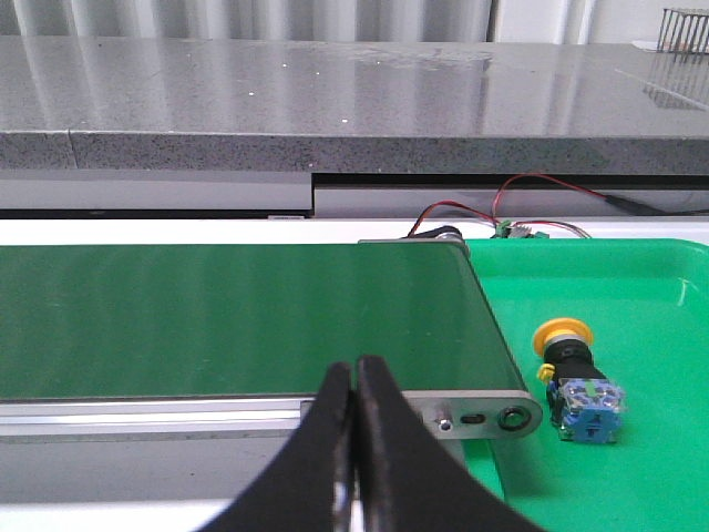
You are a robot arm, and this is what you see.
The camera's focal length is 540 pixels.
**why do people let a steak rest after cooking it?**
so it keeps its juices

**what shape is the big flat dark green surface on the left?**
it's roughly a long rectangle, with a slanted edge on the right.

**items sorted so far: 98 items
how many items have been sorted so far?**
98 items

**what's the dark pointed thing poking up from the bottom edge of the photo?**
the robot's gripper

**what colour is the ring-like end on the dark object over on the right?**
yellow-orange

**Could you estimate how far the green tray at column 654, row 310 is from the camera, in cm? Answer in a sentence.**
It's about 43.6 cm away.

